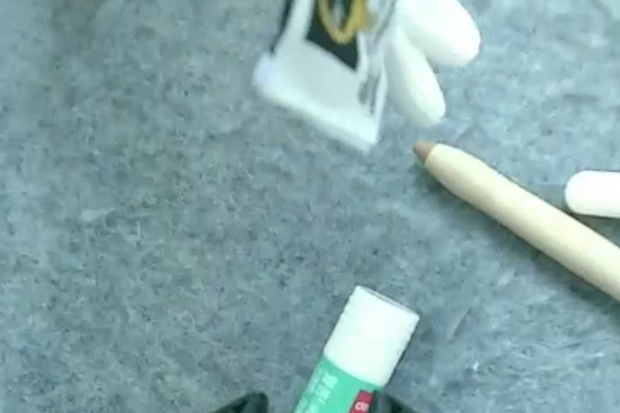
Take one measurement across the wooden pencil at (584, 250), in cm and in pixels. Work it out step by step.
Physical size ≈ 1.1 cm
Edges: (572, 270), (596, 233)
Size in pixels = √((596 - 572)² + (270 - 233)²) = 44 px
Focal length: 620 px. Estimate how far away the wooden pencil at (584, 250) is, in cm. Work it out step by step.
Depth = focal length · physical size / size in pixels = 620 · 1.1 / 44 = 15.5 cm
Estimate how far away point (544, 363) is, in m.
0.168
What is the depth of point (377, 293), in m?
0.179
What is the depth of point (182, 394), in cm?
20.1
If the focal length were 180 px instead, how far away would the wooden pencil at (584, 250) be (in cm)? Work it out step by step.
Depth = focal length · physical size / size in pixels = 180 · 1.1 / 44 = 4.5 cm
